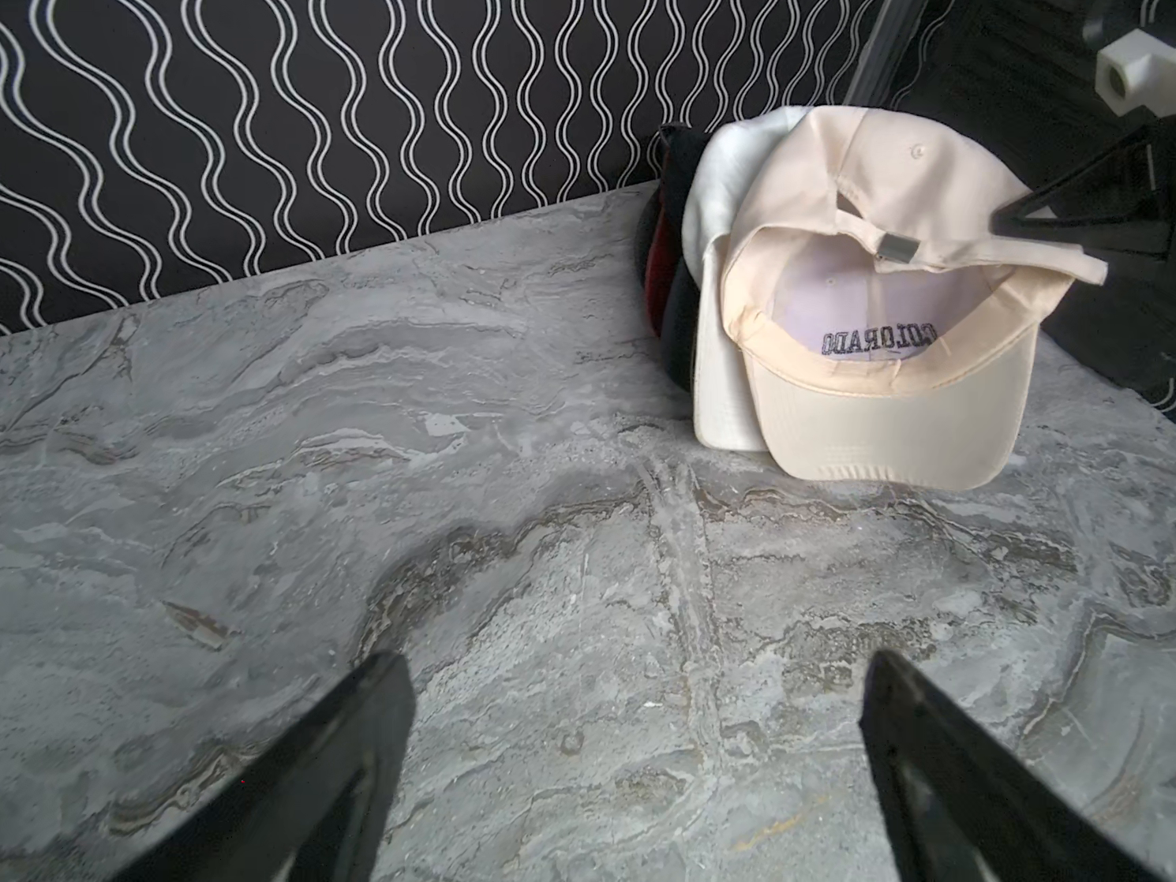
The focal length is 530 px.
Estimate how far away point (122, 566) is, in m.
0.34
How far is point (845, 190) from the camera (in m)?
0.35
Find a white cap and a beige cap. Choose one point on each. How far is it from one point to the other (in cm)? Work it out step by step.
White cap: at (735, 154), depth ≈ 38.1 cm
Beige cap: at (882, 304), depth ≈ 38.3 cm
Offset in the image plane ≈ 14.7 cm
Depth offset = 38.3 − 38.1 = 0.2 cm
Distance = √(offset in the image plane² + depth offset²) = √(14.7² + 0.2²) = 14.7 cm
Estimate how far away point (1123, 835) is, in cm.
32.2
